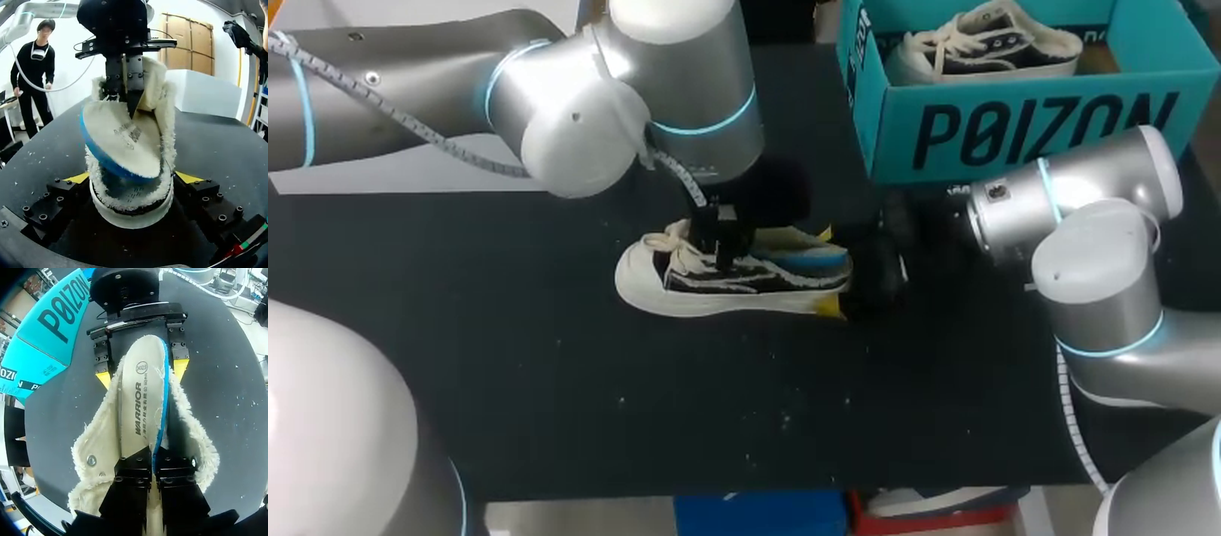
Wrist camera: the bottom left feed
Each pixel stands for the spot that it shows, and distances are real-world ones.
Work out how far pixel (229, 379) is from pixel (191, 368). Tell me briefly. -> It's about 6.4 centimetres.
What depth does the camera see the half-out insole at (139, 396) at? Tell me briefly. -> 10.7 centimetres or so.
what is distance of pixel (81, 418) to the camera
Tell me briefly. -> 19.4 centimetres.
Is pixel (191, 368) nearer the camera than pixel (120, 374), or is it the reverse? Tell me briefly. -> Pixel (120, 374), by the look of it.
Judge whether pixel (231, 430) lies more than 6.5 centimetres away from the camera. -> yes
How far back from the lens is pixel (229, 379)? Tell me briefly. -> Maybe 13.3 centimetres.
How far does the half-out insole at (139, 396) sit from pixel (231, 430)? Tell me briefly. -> Approximately 14.2 centimetres.
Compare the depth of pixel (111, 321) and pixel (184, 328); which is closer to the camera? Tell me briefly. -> Pixel (111, 321) is closer.
